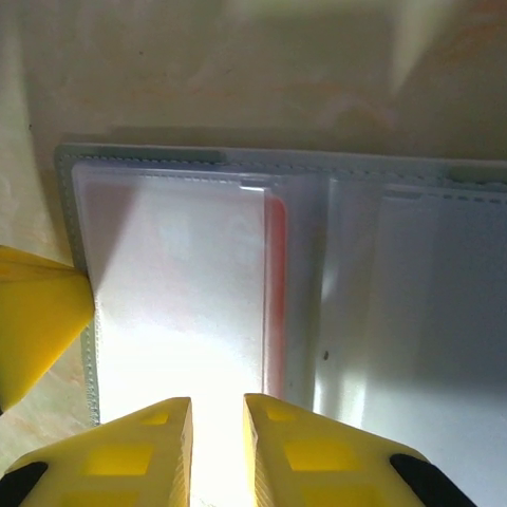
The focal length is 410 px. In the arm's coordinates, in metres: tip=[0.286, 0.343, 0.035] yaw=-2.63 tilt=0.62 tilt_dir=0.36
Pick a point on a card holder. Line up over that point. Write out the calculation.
Card holder: at (186, 285)
Spot straight below the gripper: (242, 389)
Offset right in the picture ~ -0.014 m
Offset up in the picture ~ 0.025 m
Picture right, in the arm's axes = (cos(yaw), sin(yaw)) = (cos(-2.63), sin(-2.63)) = (-0.872, -0.490)
Picture up, in the arm's axes = (-sin(yaw), cos(yaw)) = (0.490, -0.872)
Move = offset right * picture right + offset up * picture up = -0.014 * (-0.872, -0.490) + 0.025 * (0.490, -0.872) = (0.024, -0.015) m
New position = tip + move = (0.286, 0.343) + (0.024, -0.015) = (0.310, 0.328) m
Distance to move = sqrt(0.024**2 + (-0.015)**2) = 0.028 m
Already lined up (within 0.02 m)? 0.028 >= 0.02, so no
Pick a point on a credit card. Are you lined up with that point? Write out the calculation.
Credit card: at (276, 275)
Spot straight below the gripper: (242, 389)
Offset right in the picture ~ 0.009 m
Offset up in the picture ~ 0.033 m
Picture right, in the arm's axes = (cos(yaw), sin(yaw)) = (cos(-2.63), sin(-2.63)) = (-0.872, -0.490)
Picture up, in the arm's axes = (-sin(yaw), cos(yaw)) = (0.490, -0.872)
Move = offset right * picture right + offset up * picture up = 0.009 * (-0.872, -0.490) + 0.033 * (0.490, -0.872) = (0.008, -0.033) m
New position = tip + move = (0.286, 0.343) + (0.008, -0.033) = (0.294, 0.310) m
Distance to move = sqrt(0.008**2 + (-0.033)**2) = 0.034 m
Lined up (within 0.02 m)? 0.034 >= 0.02, so no
